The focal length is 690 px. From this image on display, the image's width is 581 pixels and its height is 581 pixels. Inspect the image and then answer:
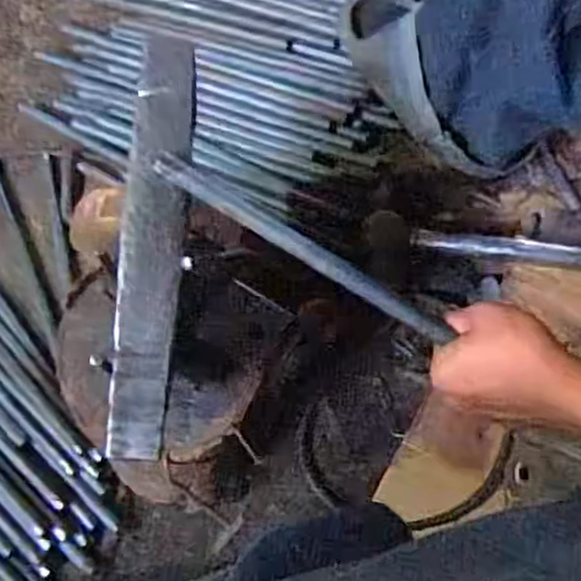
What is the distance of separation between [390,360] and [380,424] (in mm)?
72

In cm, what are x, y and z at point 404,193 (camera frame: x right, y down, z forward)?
(13.9, -11.8, 84.4)

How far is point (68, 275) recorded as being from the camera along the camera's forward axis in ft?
2.71

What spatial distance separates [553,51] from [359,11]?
0.34 meters

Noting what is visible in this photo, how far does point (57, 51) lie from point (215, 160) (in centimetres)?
29.7

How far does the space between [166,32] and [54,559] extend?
0.63 m

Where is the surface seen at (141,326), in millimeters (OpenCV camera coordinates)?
(-99, 24, 459)

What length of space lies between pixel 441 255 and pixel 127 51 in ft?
1.57

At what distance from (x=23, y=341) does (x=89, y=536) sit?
0.24m

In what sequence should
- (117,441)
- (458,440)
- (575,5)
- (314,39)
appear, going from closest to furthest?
1. (117,441)
2. (575,5)
3. (458,440)
4. (314,39)

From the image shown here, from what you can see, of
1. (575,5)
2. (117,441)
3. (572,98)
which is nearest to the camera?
(117,441)

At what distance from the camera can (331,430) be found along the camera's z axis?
76.4cm

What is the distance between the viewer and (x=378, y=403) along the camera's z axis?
0.77 metres

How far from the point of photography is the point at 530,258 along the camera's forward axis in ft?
2.50

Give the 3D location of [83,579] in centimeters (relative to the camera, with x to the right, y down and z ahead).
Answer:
(-20.8, 29.1, 69.8)

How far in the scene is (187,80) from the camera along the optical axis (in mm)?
501

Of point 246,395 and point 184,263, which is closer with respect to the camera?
point 184,263

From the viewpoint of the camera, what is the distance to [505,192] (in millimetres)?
842

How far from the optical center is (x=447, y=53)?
0.65 m

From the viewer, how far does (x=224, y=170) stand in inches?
32.85

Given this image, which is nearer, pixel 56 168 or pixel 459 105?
pixel 459 105

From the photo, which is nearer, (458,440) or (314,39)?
(458,440)

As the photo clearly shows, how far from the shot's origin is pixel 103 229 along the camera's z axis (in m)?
0.68
